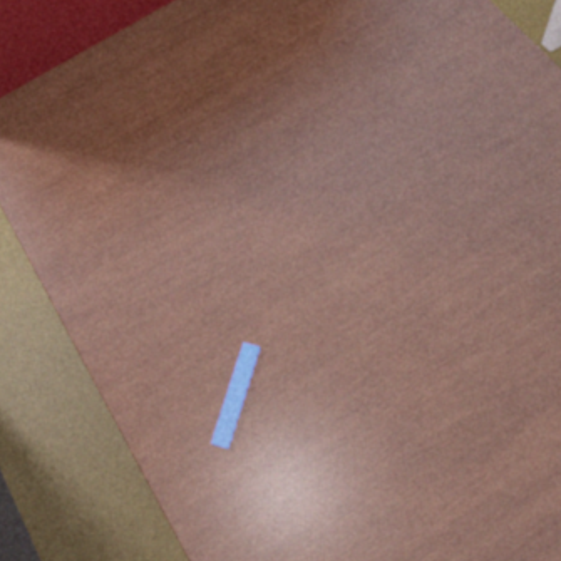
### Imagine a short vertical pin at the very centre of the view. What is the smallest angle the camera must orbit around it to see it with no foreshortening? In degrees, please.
~67 deg.

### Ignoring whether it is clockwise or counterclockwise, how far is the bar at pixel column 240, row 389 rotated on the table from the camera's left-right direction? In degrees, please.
~74 deg.

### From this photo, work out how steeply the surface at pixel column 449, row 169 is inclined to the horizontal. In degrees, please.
~0 deg.

